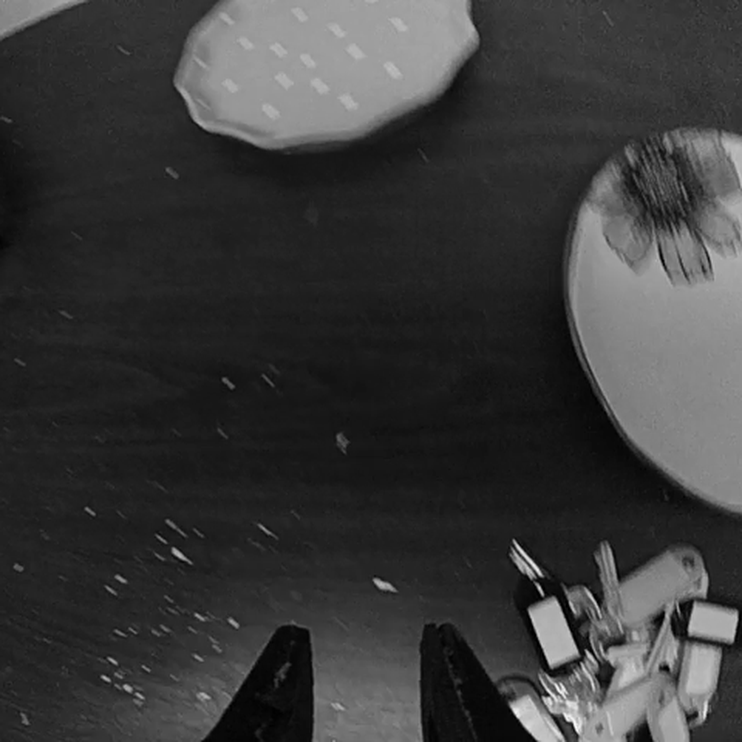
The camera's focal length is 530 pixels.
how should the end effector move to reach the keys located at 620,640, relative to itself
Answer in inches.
4.5 inches right, 3.8 inches down and 2.5 inches forward
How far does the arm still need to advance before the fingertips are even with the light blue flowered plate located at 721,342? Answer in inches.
5.3 inches
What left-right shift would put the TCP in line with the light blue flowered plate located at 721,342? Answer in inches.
6.8 inches right
